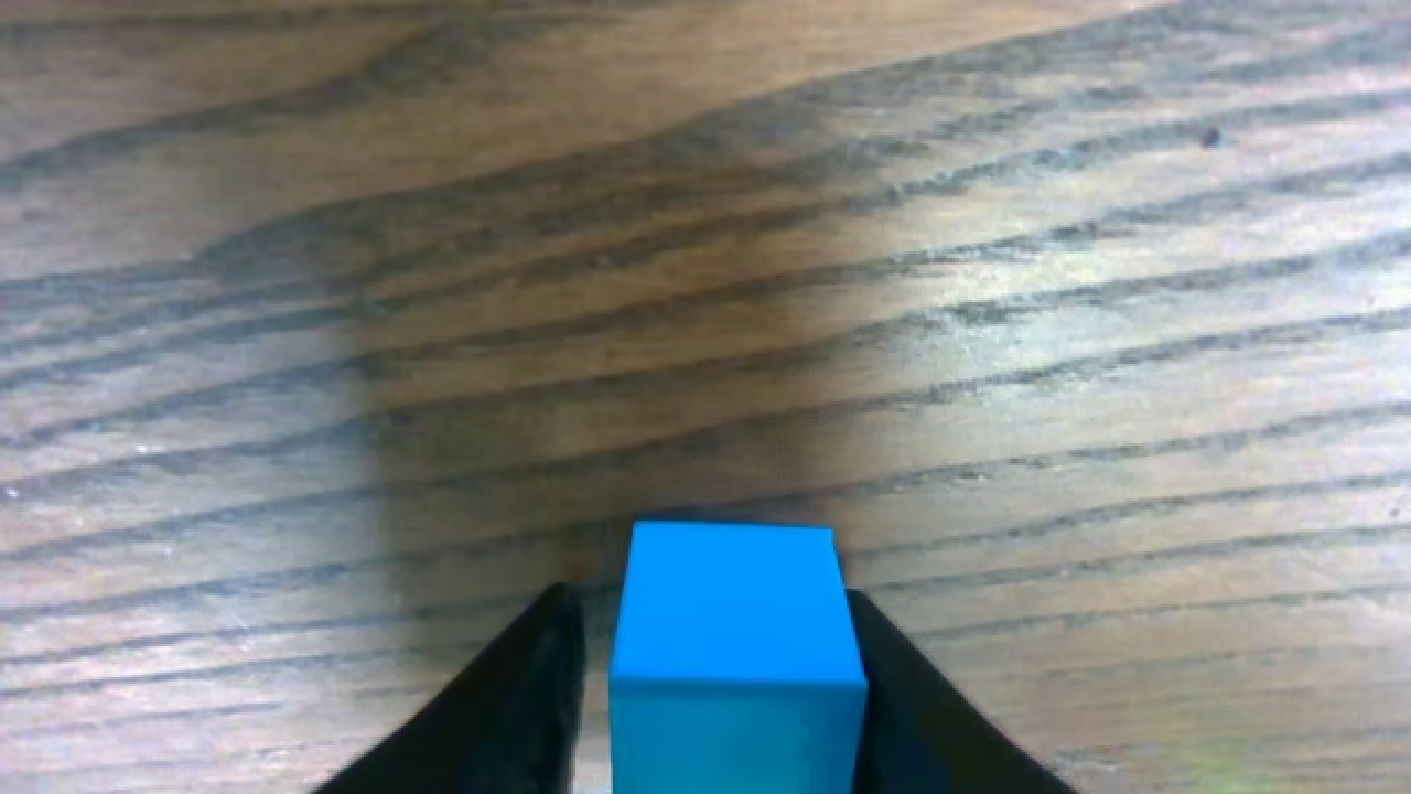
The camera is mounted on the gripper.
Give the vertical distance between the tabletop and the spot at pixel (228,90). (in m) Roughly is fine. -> 0.00 m
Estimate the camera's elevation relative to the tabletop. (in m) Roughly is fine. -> 0.08 m
